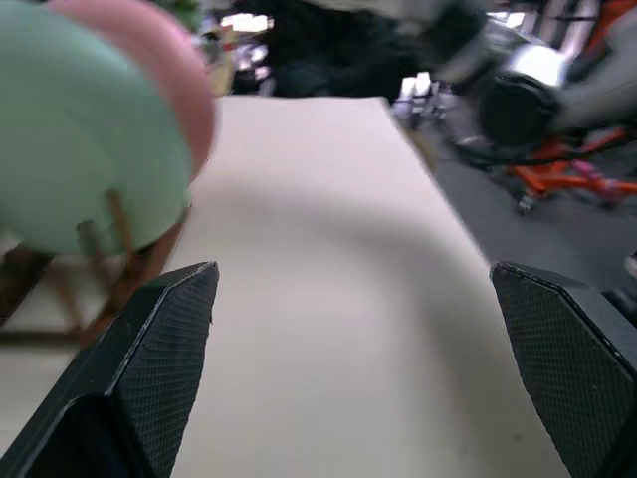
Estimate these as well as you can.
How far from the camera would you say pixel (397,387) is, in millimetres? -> approx. 262 millimetres
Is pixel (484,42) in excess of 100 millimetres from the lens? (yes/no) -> yes
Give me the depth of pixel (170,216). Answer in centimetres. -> approx. 30.9 centimetres
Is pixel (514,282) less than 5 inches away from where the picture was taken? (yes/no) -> yes
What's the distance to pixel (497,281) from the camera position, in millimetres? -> approx. 98 millimetres
